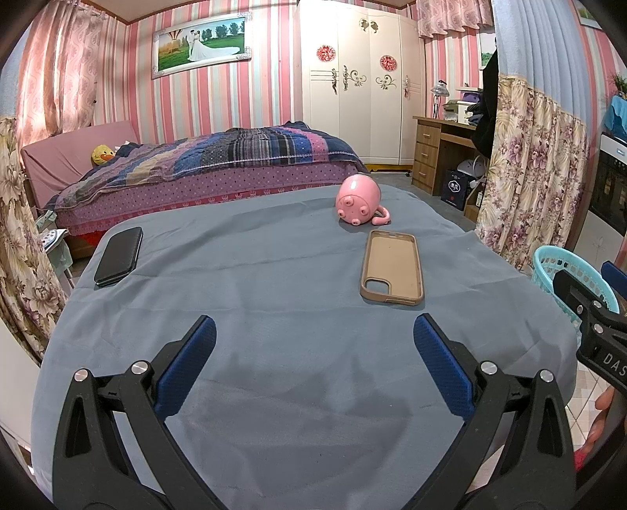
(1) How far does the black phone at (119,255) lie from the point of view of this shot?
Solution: It's 314 millimeters away.
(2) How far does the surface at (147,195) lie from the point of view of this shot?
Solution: It's 1080 millimeters away.
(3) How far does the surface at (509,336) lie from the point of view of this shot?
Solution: It's 195 millimeters away.
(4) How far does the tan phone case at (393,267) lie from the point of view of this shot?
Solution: It's 308 millimeters away.
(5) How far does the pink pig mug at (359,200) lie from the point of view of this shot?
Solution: It's 392 millimeters away.
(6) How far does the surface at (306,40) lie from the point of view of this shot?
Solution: It's 1851 millimeters away.
